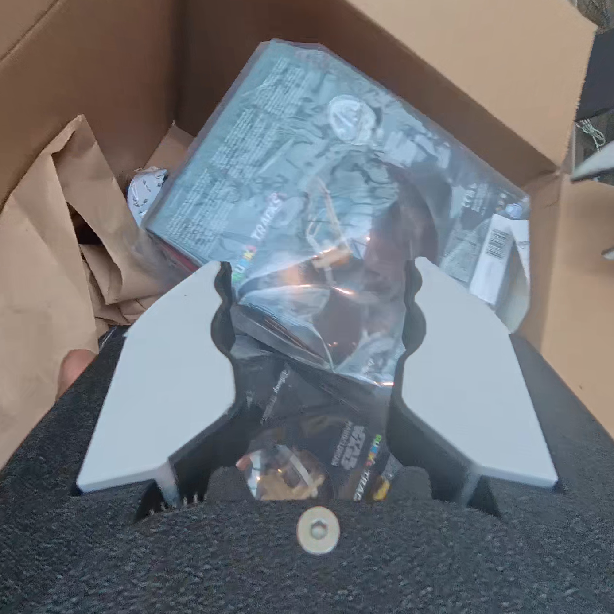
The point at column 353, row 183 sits 25.5 centimetres from the camera.
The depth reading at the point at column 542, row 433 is 6.6 centimetres.
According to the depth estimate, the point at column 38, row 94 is 19.3 centimetres from the camera.
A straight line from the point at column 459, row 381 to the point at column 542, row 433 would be 1.7 centimetres long.
